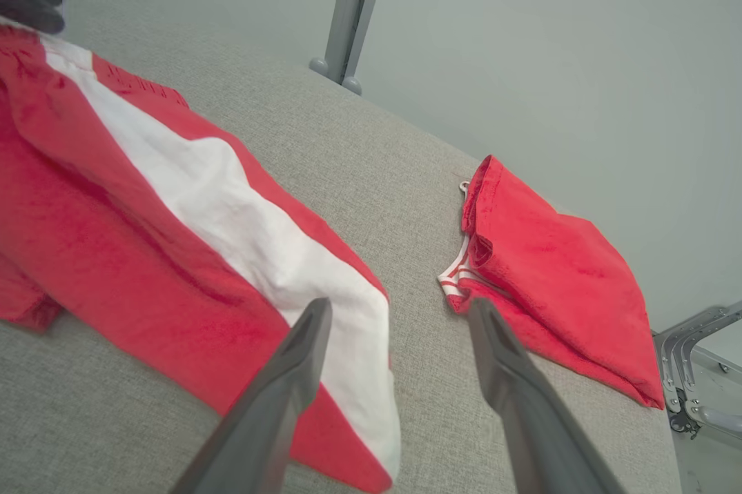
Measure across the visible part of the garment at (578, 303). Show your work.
True size ≈ 21.1 cm
Opposite edges: (461, 225), (654, 355)
Size in the image = √((654 - 461)² + (355 - 225)²) = 233 px
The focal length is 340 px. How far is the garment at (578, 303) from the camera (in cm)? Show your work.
Distance from the camera = focal length · true size / size in the image = 340 · 21.1 / 233 = 30.8 cm
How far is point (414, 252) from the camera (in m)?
0.266
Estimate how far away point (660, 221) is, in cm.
69.3
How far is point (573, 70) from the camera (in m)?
0.565
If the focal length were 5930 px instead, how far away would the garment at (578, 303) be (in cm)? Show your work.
Distance from the camera = focal length · true size / size in the image = 5930 · 21.1 / 233 = 537.0 cm
